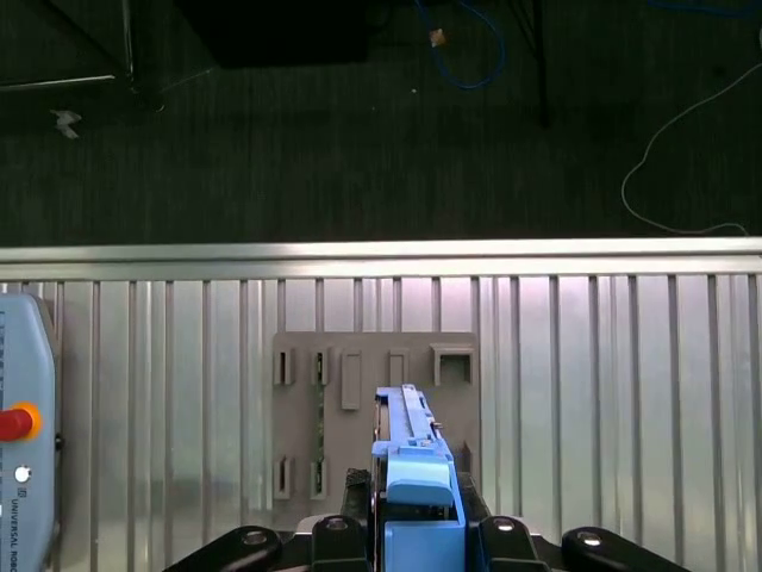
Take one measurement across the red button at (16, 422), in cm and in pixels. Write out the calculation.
Actual size ≈ 2.8 cm
Endpoints: (16, 409), (16, 440)
Size in the image = 440 - 409 = 31 px
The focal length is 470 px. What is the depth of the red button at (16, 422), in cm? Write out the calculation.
Depth = focal length × actual size / size in the image = 470 × 2.8 / 31 = 42.5 cm
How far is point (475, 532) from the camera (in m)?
0.117
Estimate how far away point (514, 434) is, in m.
0.477
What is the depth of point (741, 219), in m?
1.305
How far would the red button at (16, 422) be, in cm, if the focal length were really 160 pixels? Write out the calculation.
Depth = focal length × actual size / size in the image = 160 × 2.8 / 31 = 14.5 cm
